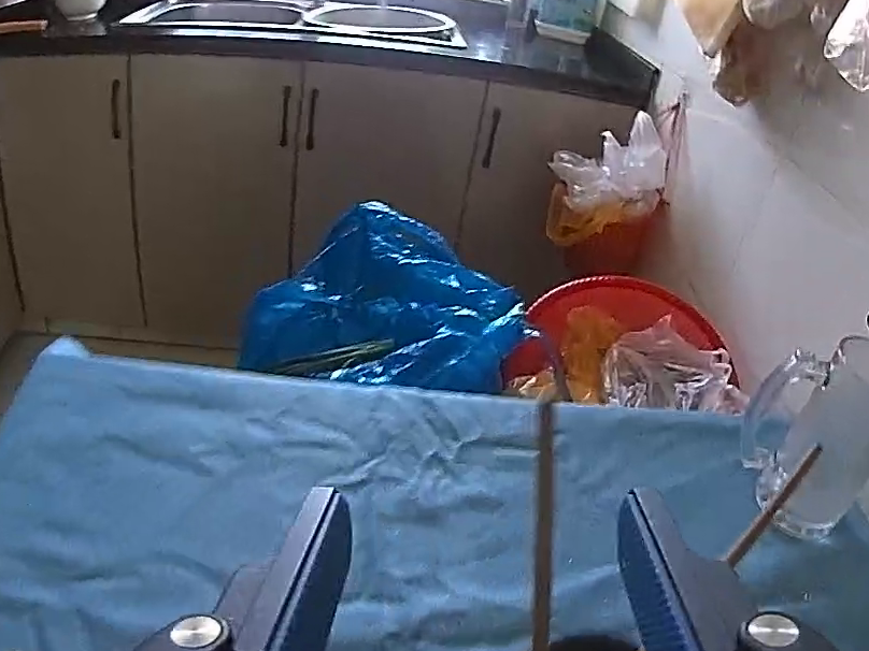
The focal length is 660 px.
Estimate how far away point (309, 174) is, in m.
1.317
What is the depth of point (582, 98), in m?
1.294
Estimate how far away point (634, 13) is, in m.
1.322
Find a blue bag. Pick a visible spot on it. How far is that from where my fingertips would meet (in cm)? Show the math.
Where the fingertips would meet: at (484, 504), depth ≈ 13.1 cm
Blue bag: at (386, 298), depth ≈ 83.0 cm
Forward = object depth - fingertip depth = 83.0 - 13.1 = 69.9 cm
Right of the fingertips ≈ -12.5 cm
Down from the fingertips ≈ -7.8 cm
Total distance = sqrt(forward^2 + right^2 + down^2) = sqrt(69.9^2 + (-12.5)^2 + (-7.8)^2) = 71.4 cm
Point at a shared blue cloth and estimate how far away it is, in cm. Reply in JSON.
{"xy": [124, 487], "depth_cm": 38.5}
